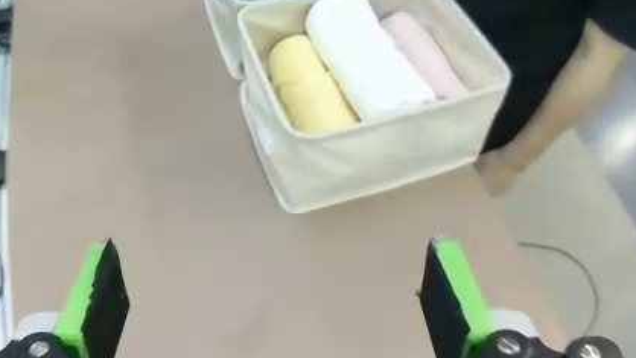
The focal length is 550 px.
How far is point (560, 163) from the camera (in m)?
1.731
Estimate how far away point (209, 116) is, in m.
0.741
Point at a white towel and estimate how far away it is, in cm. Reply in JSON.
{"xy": [378, 79], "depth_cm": 61.6}
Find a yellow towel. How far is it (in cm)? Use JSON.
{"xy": [317, 107], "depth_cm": 66.1}
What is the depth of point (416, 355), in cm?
53.2
